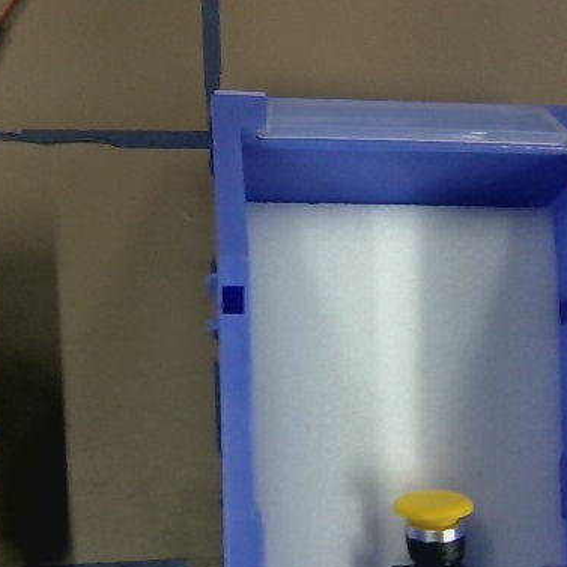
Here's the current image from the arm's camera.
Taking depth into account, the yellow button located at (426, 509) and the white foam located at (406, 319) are 9.8 centimeters apart.
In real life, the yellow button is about 3.7 centimeters long.
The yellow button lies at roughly 34.3 centimeters from the camera.
